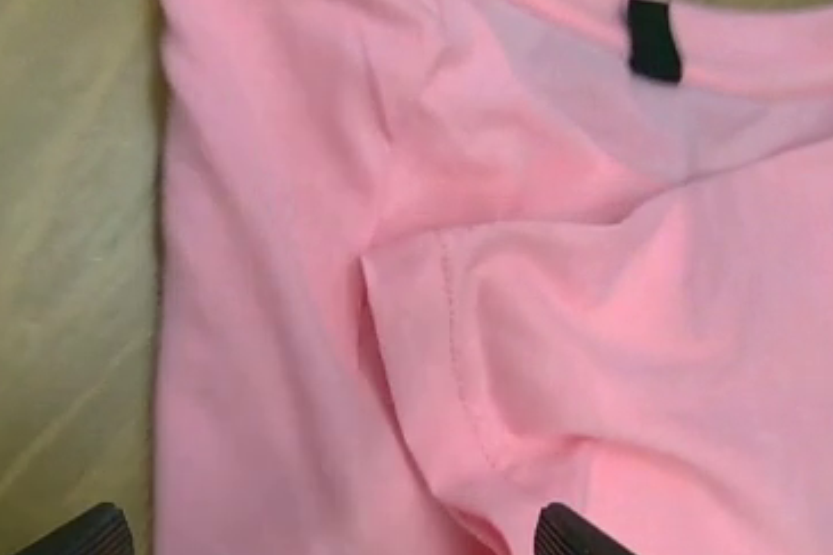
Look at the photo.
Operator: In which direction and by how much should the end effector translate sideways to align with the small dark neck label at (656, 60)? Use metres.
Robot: Roughly 0.081 m right.
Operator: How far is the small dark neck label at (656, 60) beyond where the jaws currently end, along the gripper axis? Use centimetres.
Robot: 13.1 cm from the fingertips.
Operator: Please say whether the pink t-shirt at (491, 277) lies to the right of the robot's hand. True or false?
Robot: true
